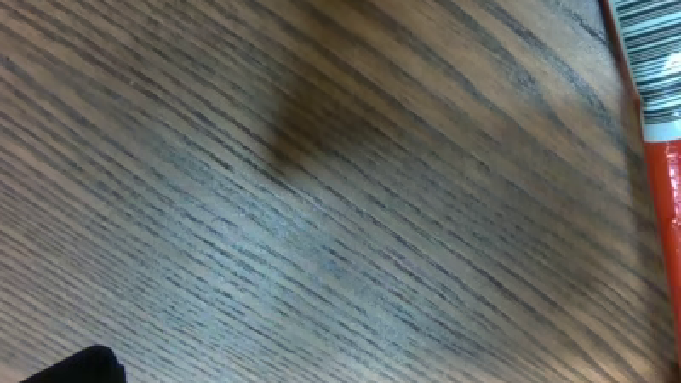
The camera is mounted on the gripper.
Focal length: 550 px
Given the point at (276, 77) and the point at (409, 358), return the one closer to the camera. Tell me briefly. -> That would be the point at (276, 77).
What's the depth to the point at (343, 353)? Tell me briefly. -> 14.8 cm from the camera.
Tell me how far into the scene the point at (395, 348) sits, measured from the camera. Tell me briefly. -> 14.4 cm from the camera.
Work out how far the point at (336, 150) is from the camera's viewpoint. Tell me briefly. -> Approximately 12.5 cm.
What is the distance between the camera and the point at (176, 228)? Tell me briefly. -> I'd say 14.1 cm.
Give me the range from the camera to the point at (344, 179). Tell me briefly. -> Around 12.7 cm.
